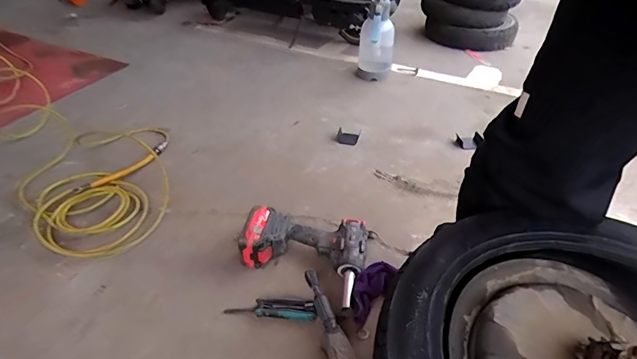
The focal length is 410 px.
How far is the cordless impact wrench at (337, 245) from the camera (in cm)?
84.4
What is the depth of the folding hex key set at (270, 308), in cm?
75.1
